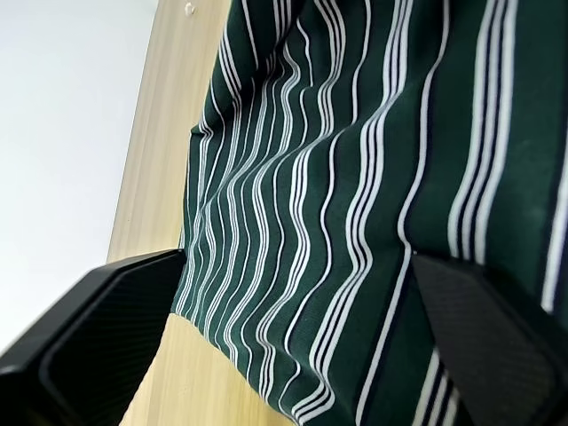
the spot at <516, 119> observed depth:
0.077 m
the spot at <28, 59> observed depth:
0.542 m
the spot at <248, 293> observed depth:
0.169 m
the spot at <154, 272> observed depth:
0.074 m
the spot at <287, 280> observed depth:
0.143 m
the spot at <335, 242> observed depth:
0.120 m
